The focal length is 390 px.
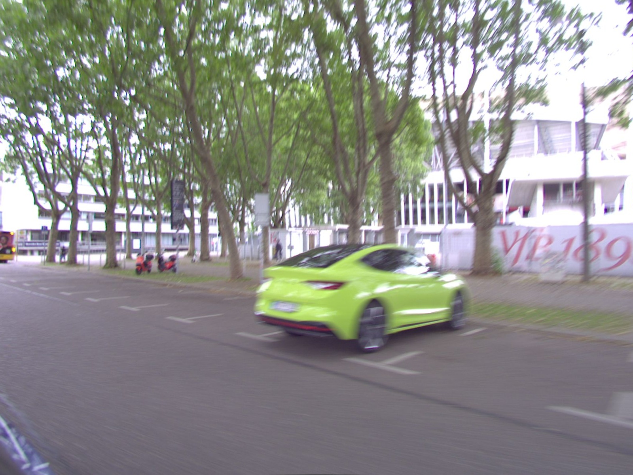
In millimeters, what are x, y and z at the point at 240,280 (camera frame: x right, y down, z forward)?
(-3212, 1777, 16654)

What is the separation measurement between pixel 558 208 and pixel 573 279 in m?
50.2

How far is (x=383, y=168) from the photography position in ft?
36.7

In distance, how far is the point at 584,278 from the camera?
15998 millimetres

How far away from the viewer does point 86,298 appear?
12.4 metres

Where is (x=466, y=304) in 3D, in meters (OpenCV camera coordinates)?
(2.96, 1.30, 7.79)

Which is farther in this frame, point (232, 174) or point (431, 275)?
point (232, 174)

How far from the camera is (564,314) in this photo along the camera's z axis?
930cm

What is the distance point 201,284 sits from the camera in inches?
687

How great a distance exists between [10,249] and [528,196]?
214 feet

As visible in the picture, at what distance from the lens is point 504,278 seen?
1628 cm

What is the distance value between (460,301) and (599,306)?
502cm

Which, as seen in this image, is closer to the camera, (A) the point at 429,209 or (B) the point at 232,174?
(B) the point at 232,174

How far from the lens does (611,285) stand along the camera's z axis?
45.1 feet

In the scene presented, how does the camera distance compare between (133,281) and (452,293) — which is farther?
(133,281)

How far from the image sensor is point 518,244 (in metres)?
21.3

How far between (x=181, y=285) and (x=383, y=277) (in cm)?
1349

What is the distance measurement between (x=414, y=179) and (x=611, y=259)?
42815 millimetres

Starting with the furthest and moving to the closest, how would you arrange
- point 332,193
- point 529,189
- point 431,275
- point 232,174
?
point 529,189 > point 332,193 > point 232,174 > point 431,275

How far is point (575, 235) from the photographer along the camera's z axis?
1955cm

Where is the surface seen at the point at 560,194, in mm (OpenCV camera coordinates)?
(41149, -7092, 66150)

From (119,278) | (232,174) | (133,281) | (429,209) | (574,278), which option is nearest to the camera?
(574,278)

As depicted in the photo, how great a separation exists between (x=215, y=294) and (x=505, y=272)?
1197 centimetres
